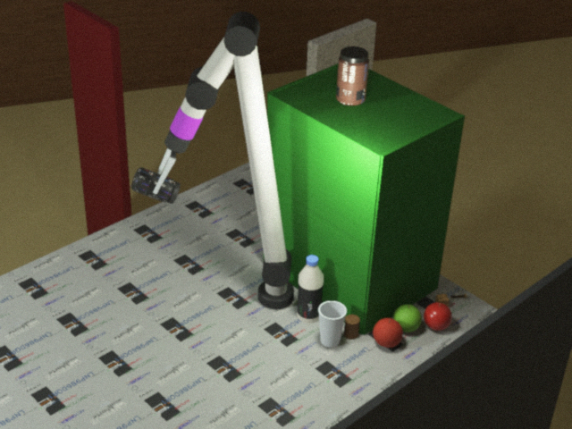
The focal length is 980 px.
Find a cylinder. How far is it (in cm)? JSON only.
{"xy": [351, 327], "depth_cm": 257.9}
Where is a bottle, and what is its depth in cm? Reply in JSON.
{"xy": [309, 291], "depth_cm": 258.8}
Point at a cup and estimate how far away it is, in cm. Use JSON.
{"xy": [332, 323], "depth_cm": 251.7}
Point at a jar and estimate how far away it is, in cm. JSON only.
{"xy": [149, 182], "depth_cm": 250.1}
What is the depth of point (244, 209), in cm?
307.5
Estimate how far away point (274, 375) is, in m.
2.485
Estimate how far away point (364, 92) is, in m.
2.477
